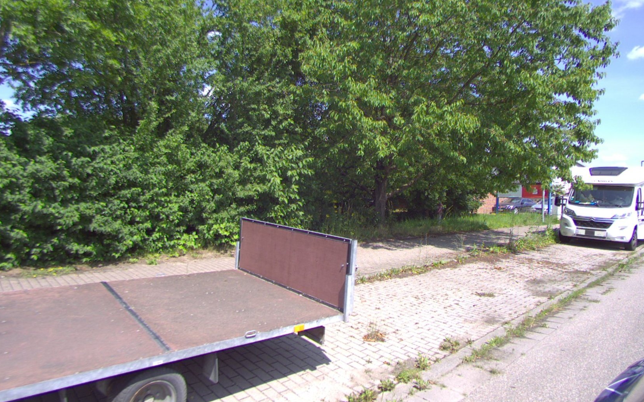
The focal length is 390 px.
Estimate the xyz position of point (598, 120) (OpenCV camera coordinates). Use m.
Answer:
(6.58, -1.85, 9.51)

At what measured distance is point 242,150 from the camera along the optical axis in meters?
8.46

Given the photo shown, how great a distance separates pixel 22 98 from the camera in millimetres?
10191

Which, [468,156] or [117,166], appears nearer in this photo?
[117,166]

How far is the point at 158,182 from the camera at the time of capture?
23.0 feet

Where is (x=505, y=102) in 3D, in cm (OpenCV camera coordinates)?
(487, -253, 1048)

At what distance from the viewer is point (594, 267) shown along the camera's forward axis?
9.10 meters

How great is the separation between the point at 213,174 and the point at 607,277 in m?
8.33

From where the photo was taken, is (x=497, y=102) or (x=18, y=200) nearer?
(x=18, y=200)

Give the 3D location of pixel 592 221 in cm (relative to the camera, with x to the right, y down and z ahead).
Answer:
(889, 64, 1315)

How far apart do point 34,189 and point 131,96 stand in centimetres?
254

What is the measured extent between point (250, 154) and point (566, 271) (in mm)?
7335

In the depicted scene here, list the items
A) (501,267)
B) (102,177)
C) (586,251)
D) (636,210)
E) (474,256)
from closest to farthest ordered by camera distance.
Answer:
(102,177)
(501,267)
(474,256)
(586,251)
(636,210)

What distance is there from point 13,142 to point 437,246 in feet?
31.0

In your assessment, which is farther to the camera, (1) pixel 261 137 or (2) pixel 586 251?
(2) pixel 586 251

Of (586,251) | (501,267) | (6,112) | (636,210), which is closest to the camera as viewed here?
(6,112)

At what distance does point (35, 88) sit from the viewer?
391 inches

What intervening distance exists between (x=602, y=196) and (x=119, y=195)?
57.1 ft

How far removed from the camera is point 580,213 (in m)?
13.3

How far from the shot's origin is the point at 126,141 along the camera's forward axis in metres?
7.28

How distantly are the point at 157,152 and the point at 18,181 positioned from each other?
2.50 m

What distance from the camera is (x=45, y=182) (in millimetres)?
5755

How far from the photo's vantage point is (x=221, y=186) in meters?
7.95
